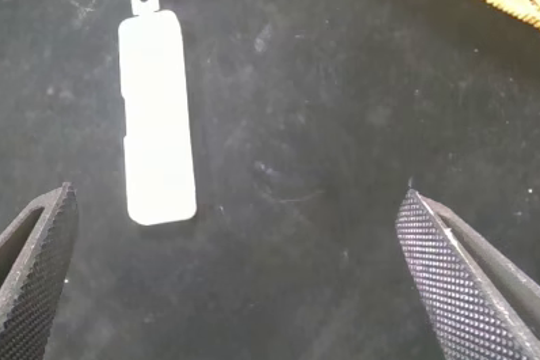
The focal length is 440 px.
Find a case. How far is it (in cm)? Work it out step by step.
Pixel: (153, 118)
Edges: (126, 103), (188, 99)
Span in the image = sqrt((188 - 126)**2 + (103 - 99)**2) = 62 px
Physical span ~ 3.8 cm
Distance = focal length * physical span / span in the image = 440 * 3.8 / 62 = 27.0 cm
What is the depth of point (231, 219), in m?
0.241
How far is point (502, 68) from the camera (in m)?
0.225
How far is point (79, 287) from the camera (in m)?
0.253
